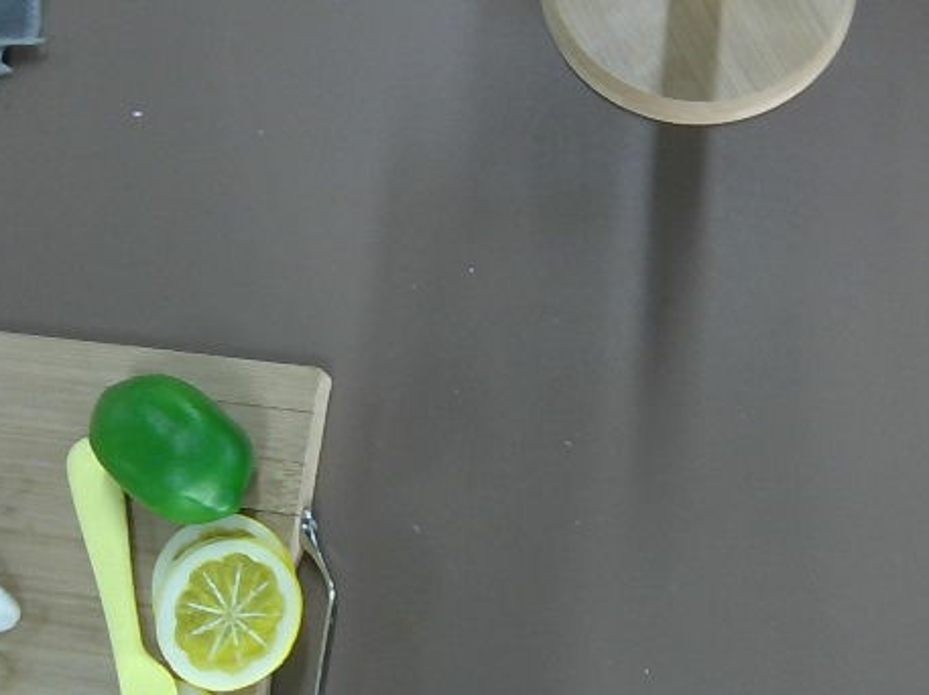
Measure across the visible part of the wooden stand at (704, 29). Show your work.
True span ≈ 13.8 cm
Opposite edges: (549, 29), (846, 29)
Span in the image = 846 − 549 = 297 px
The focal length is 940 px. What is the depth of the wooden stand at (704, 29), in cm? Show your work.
Depth = focal length × true span / span in the image = 940 × 13.8 / 297 = 43.7 cm
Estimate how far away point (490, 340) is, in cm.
42.2
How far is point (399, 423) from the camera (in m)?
0.416
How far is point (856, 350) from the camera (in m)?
0.414
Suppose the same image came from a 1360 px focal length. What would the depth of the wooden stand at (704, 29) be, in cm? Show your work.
Depth = focal length × true span / span in the image = 1360 × 13.8 / 297 = 63.2 cm
